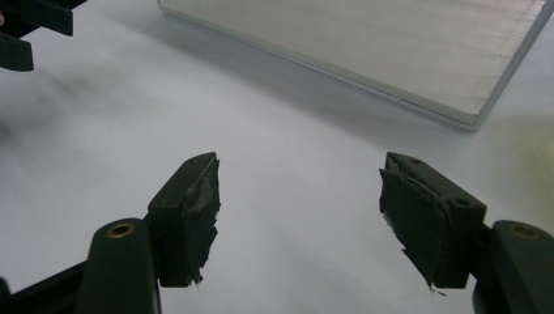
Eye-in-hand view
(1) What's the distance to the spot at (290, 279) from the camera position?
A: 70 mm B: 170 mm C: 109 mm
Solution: B
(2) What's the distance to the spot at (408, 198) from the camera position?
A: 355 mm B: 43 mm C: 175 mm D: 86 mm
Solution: D
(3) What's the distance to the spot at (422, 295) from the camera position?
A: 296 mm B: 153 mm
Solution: B
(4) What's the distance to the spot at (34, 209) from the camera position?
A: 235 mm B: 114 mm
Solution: A
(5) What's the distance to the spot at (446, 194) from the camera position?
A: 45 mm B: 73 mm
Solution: B
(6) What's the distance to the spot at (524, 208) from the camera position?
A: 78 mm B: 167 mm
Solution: B
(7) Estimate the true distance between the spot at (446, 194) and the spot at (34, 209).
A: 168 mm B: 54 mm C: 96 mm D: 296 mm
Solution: D
